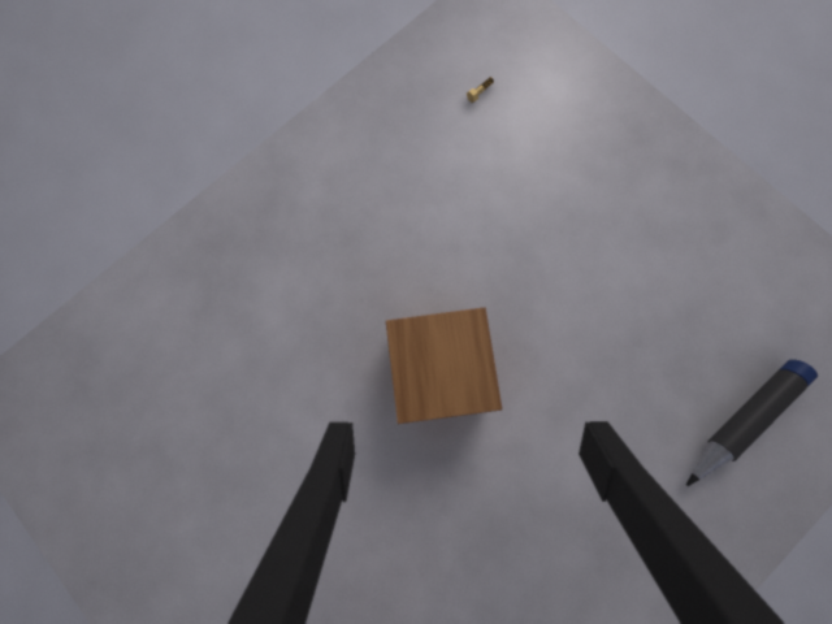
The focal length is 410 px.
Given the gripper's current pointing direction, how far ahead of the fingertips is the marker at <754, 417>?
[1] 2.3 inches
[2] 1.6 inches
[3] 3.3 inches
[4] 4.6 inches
1
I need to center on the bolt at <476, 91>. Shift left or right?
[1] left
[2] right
2
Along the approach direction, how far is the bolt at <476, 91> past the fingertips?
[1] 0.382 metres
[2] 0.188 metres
2
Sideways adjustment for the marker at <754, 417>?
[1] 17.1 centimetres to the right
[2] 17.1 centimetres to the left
1
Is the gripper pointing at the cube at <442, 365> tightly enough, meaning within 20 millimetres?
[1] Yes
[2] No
1
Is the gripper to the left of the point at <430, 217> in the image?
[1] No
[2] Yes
1
